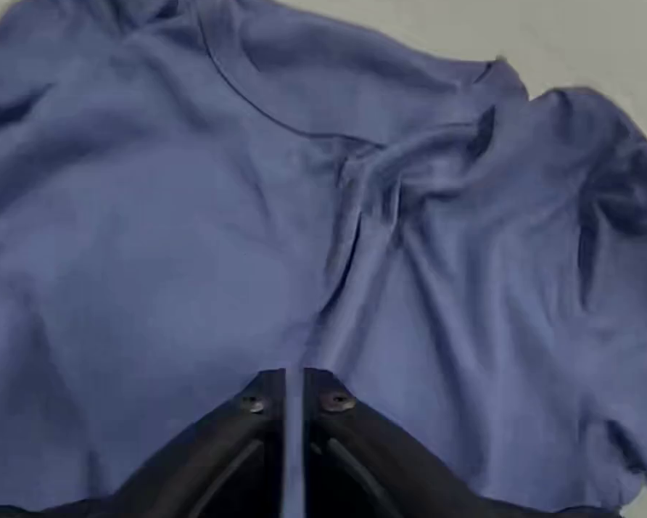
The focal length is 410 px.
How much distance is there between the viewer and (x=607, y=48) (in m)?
0.269

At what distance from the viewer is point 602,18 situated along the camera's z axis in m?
0.289

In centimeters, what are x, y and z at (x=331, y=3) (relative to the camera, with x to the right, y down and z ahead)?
(0.7, -15.0, 21.3)

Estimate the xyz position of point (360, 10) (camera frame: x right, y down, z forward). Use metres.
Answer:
(0.025, -0.148, 0.217)

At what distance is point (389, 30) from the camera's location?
8.44 inches

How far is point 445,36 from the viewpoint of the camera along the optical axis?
0.735 feet

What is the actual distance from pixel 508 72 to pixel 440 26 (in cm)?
5.2

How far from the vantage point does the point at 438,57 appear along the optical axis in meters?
0.208

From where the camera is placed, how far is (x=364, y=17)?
0.215m

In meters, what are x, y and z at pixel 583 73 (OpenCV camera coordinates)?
(0.196, -0.127, 0.246)

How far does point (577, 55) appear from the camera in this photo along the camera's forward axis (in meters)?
0.253

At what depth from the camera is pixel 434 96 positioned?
0.668 ft

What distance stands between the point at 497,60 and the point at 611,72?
13.0 cm

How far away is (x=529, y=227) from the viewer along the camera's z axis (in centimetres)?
18.6
